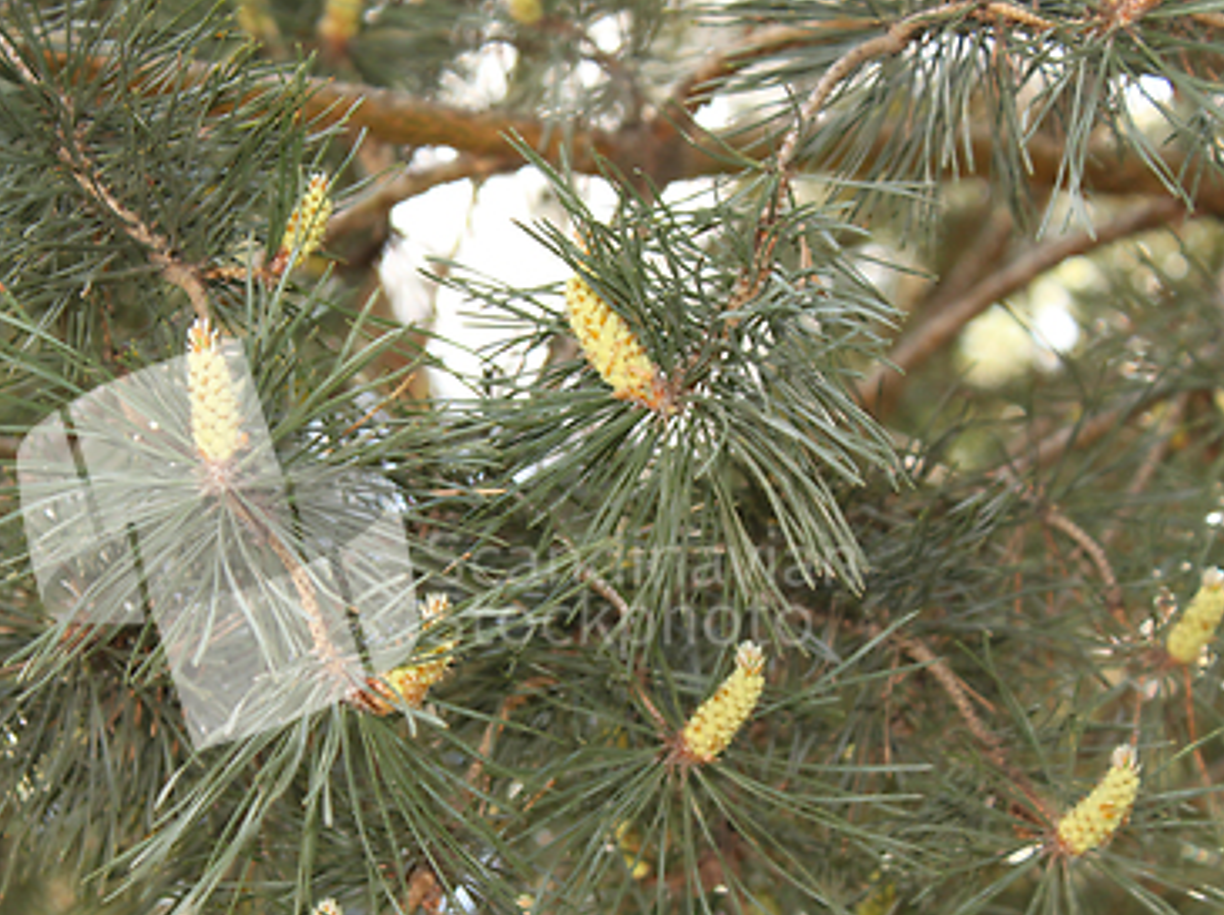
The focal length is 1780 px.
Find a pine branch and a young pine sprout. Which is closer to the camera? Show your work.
Pine branch: at (1004, 289), depth ≈ 66.7 cm
Young pine sprout: at (615, 350), depth ≈ 36.1 cm
Depths: 36.1 < 66.7
Closer to the camera: young pine sprout
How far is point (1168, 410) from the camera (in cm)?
60.8
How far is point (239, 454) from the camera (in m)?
0.335
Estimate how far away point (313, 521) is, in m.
0.347
